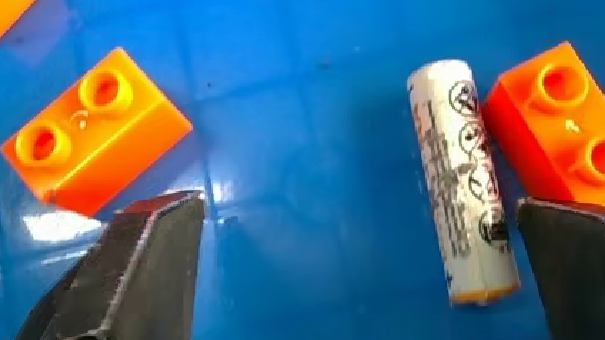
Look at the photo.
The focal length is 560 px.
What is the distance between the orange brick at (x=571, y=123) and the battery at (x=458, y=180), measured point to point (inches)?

About 0.9 in

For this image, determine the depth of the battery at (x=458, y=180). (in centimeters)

About 10.7 cm

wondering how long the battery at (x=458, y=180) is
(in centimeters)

About 4.7 cm

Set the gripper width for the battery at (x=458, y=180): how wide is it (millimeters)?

About 13 mm

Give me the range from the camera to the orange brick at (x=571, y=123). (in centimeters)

About 10.1 cm

